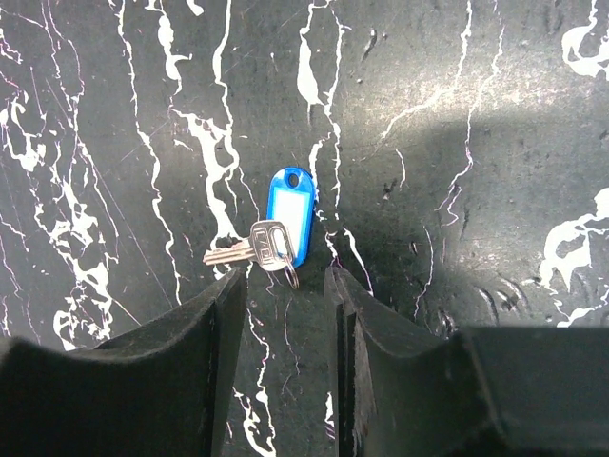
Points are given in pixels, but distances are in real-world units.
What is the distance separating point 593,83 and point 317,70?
10.1 centimetres

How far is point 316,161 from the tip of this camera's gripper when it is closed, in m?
0.053

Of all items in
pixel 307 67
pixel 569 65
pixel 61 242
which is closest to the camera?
pixel 569 65

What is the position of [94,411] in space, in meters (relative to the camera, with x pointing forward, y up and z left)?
(0.043, -0.021, 0.025)

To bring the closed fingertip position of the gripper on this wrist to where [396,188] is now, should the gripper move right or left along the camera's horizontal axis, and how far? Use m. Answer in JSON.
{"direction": "right", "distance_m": 0.047}

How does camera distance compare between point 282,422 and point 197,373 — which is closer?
point 197,373

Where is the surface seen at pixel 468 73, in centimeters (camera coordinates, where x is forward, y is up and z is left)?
(14.0, 6.0, -6.2)

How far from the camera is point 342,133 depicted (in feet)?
0.527

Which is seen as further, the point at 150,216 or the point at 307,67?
the point at 150,216

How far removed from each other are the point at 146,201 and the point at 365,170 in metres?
0.121

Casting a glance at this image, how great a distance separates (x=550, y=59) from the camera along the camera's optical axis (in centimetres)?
13.1

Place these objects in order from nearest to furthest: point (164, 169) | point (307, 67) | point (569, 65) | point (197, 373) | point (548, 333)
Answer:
point (548, 333)
point (197, 373)
point (569, 65)
point (307, 67)
point (164, 169)

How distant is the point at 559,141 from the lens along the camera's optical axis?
0.445 ft

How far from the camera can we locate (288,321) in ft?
0.624

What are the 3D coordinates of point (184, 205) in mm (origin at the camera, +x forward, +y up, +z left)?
(196, 14, 63)

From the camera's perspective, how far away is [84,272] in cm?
23.1

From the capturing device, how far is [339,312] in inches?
4.06

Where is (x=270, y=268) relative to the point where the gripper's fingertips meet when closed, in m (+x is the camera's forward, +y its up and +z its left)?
(0.034, -0.001, 0.009)

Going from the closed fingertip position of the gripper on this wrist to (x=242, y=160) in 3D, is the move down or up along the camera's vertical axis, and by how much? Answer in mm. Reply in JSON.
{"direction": "up", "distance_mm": 51}

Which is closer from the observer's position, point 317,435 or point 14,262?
point 317,435

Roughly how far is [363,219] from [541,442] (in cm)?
13.9

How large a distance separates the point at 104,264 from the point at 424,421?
22.2 cm

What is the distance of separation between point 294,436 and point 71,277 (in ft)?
0.551

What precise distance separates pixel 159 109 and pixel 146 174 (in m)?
0.035

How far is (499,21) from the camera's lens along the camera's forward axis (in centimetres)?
13.4

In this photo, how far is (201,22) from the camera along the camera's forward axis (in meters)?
0.170

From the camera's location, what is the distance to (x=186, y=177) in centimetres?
19.1
